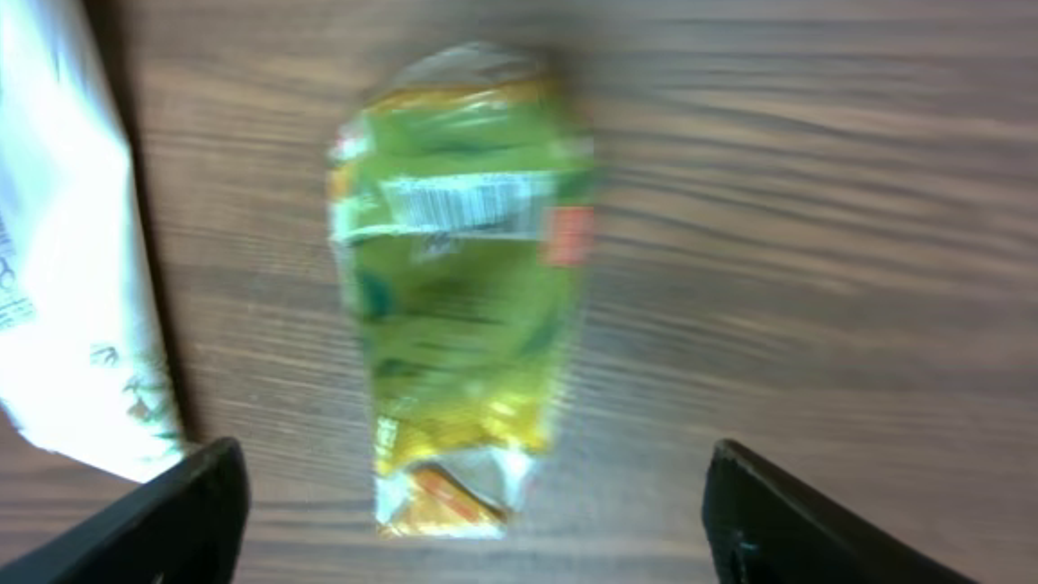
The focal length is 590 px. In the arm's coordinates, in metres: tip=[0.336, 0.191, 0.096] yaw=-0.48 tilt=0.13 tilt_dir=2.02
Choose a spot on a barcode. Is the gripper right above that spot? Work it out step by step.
Barcode: at (475, 205)
Spot straight below the gripper: (498, 317)
Gap right in the image ≈ -0.006 m
Gap up in the image ≈ 0.029 m
Image right, in the arm's axes = (cos(yaw), sin(yaw)) = (cos(-0.48), sin(-0.48)) = (0.887, -0.462)
Image up, in the arm's axes = (-sin(yaw), cos(yaw)) = (0.462, 0.887)
Move = gap right * image right + gap up * image up = -0.006 * (0.887, -0.462) + 0.029 * (0.462, 0.887) = (0.008, 0.028) m
Target = tip + move = (0.336, 0.191) + (0.008, 0.028) = (0.344, 0.219) m
Distance to move = sqrt(0.008^2 + 0.028^2) = 0.029 m
Lined up (within 0.02 m)? 0.029 >= 0.02, so no
